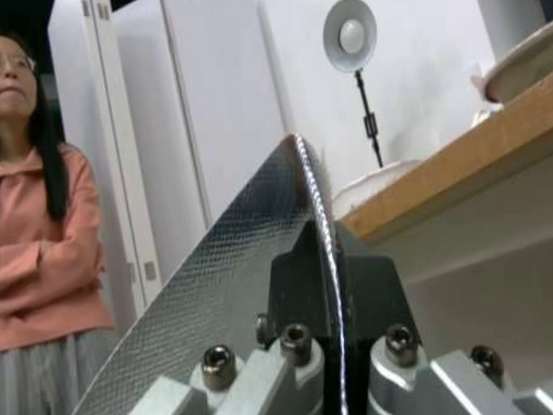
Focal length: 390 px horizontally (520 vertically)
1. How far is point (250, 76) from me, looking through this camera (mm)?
1707 millimeters
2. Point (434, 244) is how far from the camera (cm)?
40 centimeters
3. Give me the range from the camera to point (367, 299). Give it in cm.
11 centimeters
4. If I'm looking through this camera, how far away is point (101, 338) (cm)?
105 centimeters
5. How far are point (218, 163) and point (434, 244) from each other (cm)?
120 centimeters
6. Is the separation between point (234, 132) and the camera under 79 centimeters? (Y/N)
N
